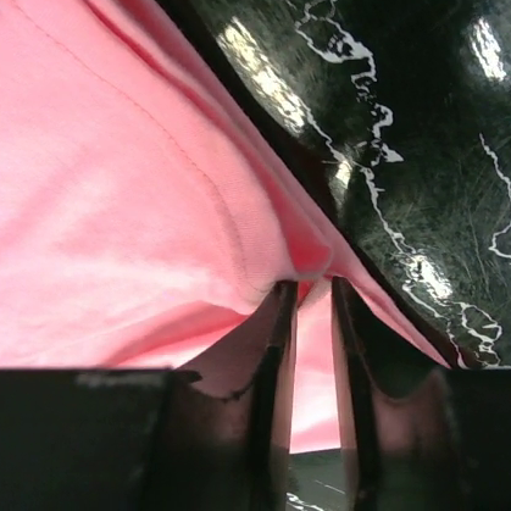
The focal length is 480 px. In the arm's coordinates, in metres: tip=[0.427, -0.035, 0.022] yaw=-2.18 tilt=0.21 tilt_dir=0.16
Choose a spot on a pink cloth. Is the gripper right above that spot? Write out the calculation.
Pink cloth: pixel (114, 217)
Going straight down, the gripper lands at: (314, 276)
Gap right in the picture ≈ -0.065 m
Gap up in the picture ≈ 0.016 m
Picture right, in the arm's axes = (cos(yaw), sin(yaw)) = (cos(-2.18), sin(-2.18)) = (-0.572, -0.820)
Picture up, in the arm's axes = (-sin(yaw), cos(yaw)) = (0.820, -0.572)
Move = gap right × picture right + gap up × picture up = -0.065 × (-0.572, -0.820) + 0.016 × (0.820, -0.572) = (0.050, 0.044) m
Goal = tip + move = (0.427, -0.035) + (0.050, 0.044) = (0.477, 0.009) m
Length of the move = √(0.050² + 0.044²) = 0.067 m
Lined up (within 0.02 m)? 0.067 ≥ 0.02, so no
